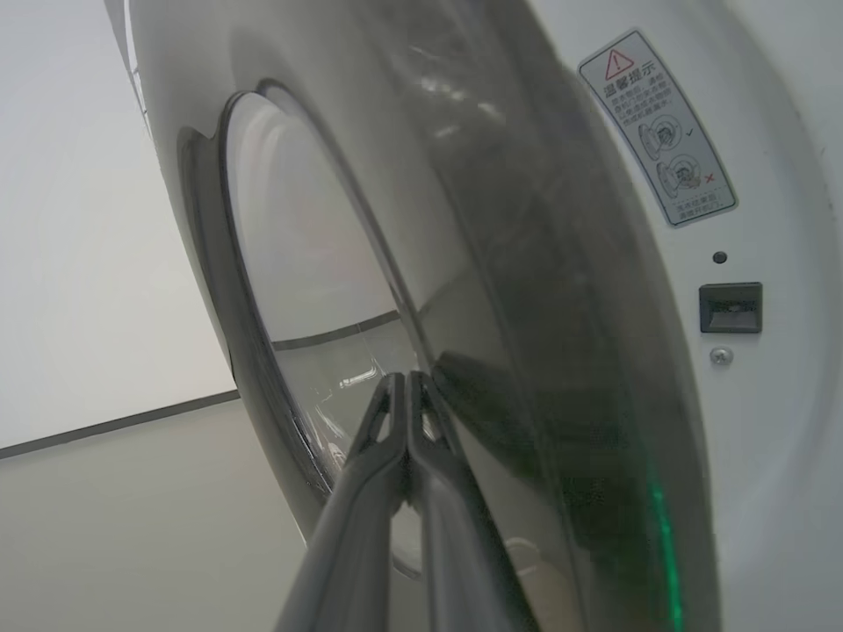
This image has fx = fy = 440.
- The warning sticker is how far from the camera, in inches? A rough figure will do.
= 6
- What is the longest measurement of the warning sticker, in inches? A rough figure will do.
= 3
